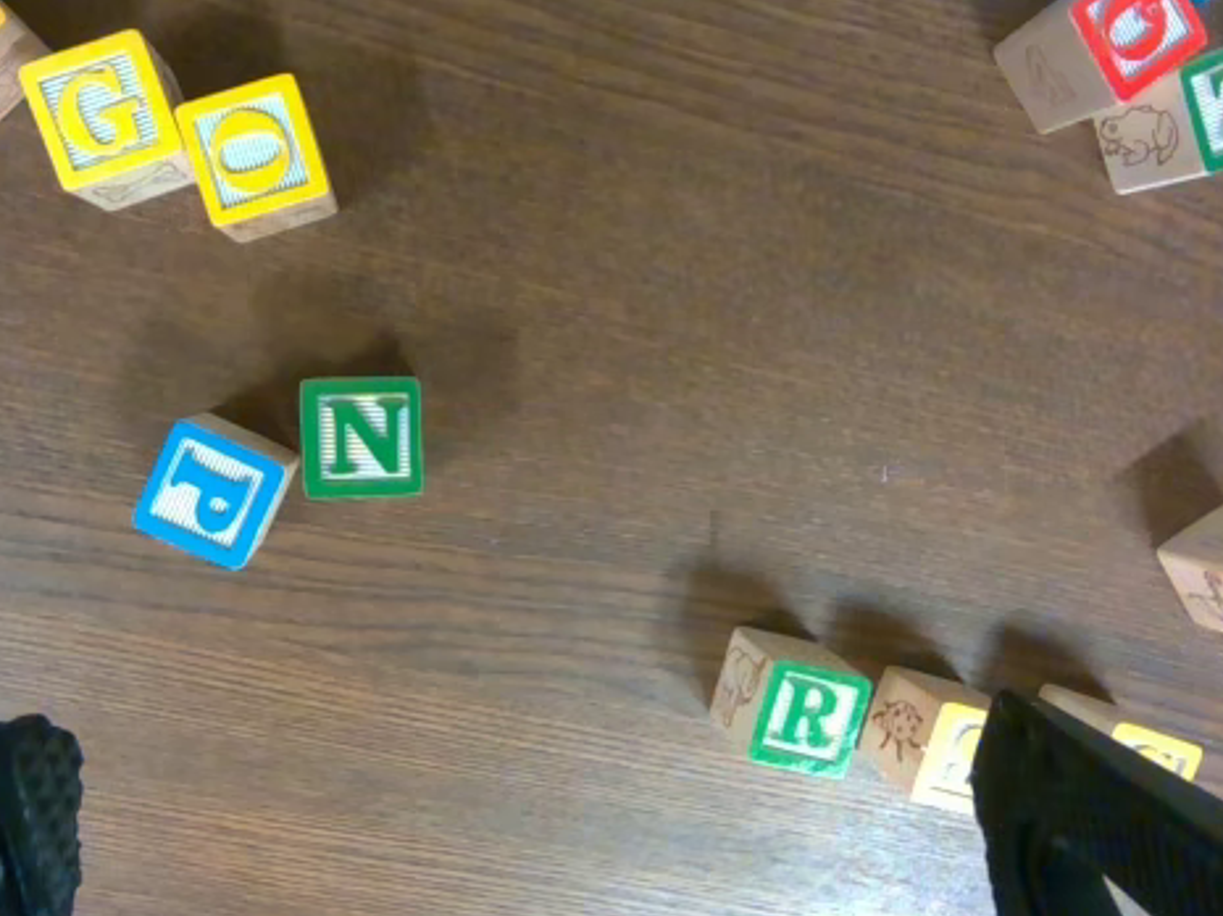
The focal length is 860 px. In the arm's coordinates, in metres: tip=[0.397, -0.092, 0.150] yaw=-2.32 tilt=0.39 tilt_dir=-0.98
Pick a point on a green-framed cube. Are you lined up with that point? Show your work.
Green-framed cube: at (361, 411)
Where the gripper would land: (444, 530)
Offset right in the image ~ -0.022 m
Offset up in the image ~ 0.035 m
Image right, in the arm's axes = (cos(yaw), sin(yaw)) = (cos(-2.32), sin(-2.32)) = (-0.681, -0.732)
Image up, in the arm's axes = (-sin(yaw), cos(yaw)) = (0.732, -0.681)
Move = offset right * image right + offset up * image up = -0.022 * (-0.681, -0.732) + 0.035 * (0.732, -0.681) = (0.041, -0.008) m
New position = tip + move = (0.397, -0.092) + (0.041, -0.008) = (0.438, -0.100) m
Length of the move = sqrt(0.041**2 + (-0.008)**2) = 0.042 m
Lined up (within 0.02 m)? 0.042 >= 0.02, so no
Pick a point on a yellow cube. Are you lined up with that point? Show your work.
Yellow cube: at (245, 127)
Where the gripper would land: (444, 530)
Offset right in the image ~ -0.050 m
Offset up in the image ~ 0.104 m
Image right, in the arm's axes = (cos(yaw), sin(yaw)) = (cos(-2.32), sin(-2.32)) = (-0.681, -0.732)
Image up, in the arm's axes = (-sin(yaw), cos(yaw)) = (0.732, -0.681)
Move = offset right * image right + offset up * image up = -0.050 * (-0.681, -0.732) + 0.104 * (0.732, -0.681) = (0.110, -0.034) m
New position = tip + move = (0.397, -0.092) + (0.110, -0.034) = (0.507, -0.126) m
Length of the move = sqrt(0.110**2 + (-0.034)**2) = 0.115 m
Lined up (within 0.02 m)? 0.115 >= 0.02, so no
